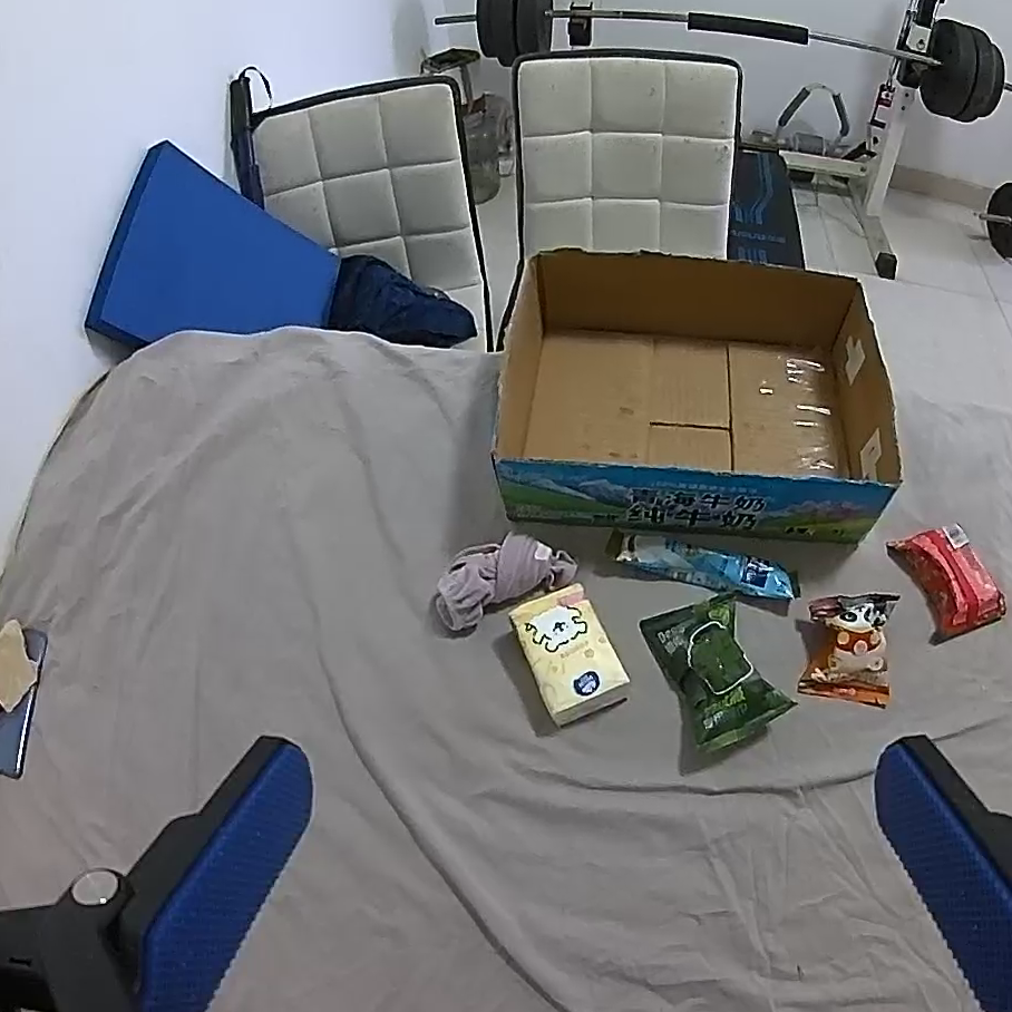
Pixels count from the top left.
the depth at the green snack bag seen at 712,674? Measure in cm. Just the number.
50.4
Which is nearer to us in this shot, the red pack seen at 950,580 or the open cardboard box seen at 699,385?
red pack
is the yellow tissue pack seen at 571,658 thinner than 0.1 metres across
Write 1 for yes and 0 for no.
1
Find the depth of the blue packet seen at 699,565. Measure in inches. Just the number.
22.4
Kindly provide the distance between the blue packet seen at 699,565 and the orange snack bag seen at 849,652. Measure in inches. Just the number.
5.7
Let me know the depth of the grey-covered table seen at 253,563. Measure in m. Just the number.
0.568
